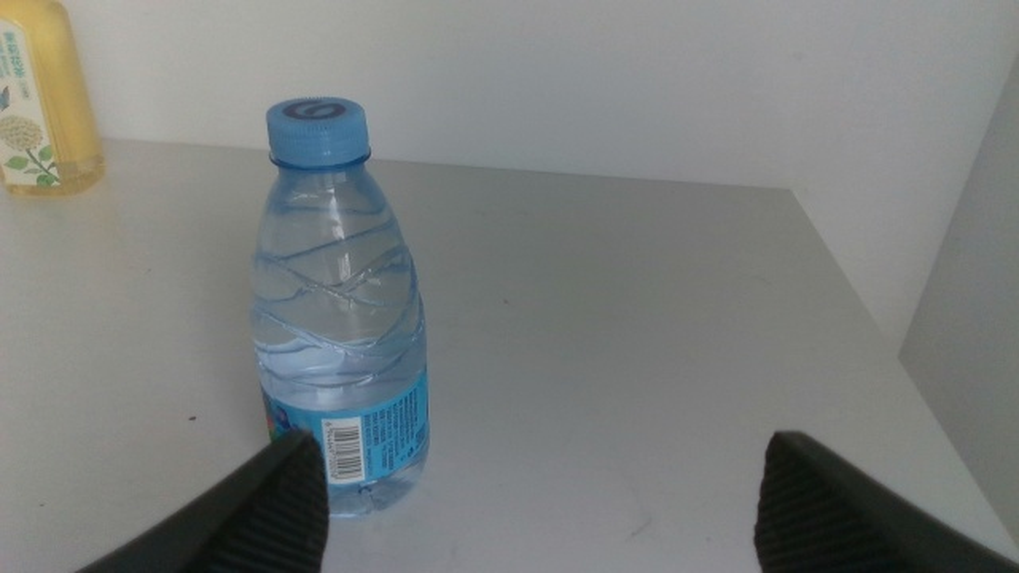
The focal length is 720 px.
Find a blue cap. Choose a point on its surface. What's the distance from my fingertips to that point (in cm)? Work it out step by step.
Where the fingertips would meet: pixel (543, 484), depth ≈ 11.9 cm
Blue cap: pixel (316, 124), depth ≈ 21.7 cm
Forward = object depth − fingertip depth = 21.7 − 11.9 = 9.8 cm
Right of the fingertips ≈ -6.2 cm
Down from the fingertips ≈ -8.2 cm
Straight-line distance = √(forward² + right² + down²) = √(9.8² + (-6.2)² + (-8.2)²) = 14.2 cm
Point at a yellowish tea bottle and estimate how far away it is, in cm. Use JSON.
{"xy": [51, 148], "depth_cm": 53.2}
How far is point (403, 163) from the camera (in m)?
0.657
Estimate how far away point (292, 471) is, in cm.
10.2
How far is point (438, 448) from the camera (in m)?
0.338
